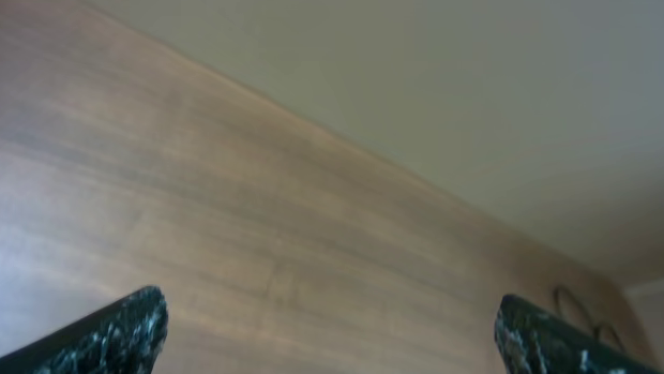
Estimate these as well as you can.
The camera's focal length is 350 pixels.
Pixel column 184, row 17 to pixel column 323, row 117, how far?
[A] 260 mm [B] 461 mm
A
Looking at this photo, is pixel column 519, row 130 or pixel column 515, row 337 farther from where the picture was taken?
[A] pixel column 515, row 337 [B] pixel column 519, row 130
B
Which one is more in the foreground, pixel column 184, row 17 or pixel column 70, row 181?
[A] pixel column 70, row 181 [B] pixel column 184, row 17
A
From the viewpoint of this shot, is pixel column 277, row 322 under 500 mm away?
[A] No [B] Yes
B
